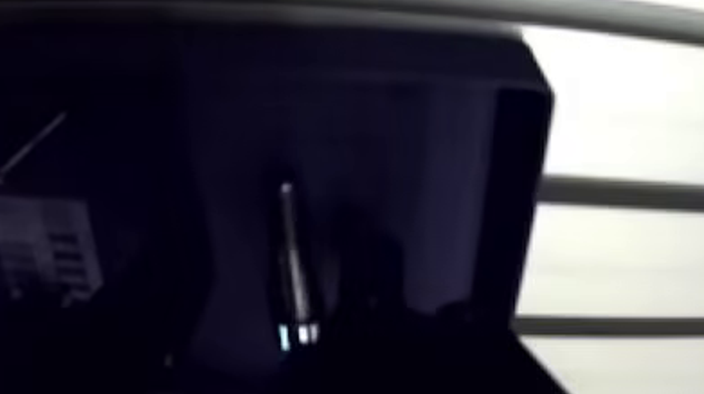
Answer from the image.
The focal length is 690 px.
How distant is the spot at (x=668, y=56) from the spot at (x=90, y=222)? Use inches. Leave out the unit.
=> 6.4
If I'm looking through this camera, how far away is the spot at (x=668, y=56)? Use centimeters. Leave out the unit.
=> 15.8
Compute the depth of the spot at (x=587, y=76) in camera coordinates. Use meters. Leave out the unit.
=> 0.163
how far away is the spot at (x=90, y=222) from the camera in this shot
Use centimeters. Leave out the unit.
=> 18.8
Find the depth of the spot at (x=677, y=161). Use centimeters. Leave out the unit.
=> 17.3
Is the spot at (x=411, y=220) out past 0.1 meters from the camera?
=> yes
